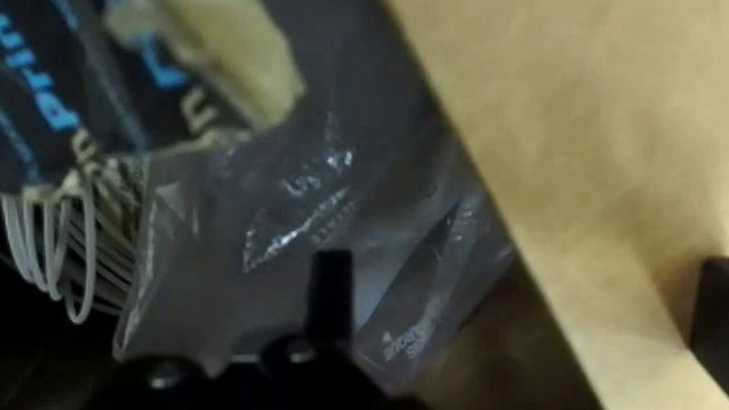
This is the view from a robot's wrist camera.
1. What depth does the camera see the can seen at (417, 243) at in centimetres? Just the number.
Not in the image.
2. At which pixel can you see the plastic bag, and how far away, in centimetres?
(232, 276), 22.9 cm
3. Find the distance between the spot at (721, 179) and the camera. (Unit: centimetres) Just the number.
16.1
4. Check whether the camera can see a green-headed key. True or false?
False.
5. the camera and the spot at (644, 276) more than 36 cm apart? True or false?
False.
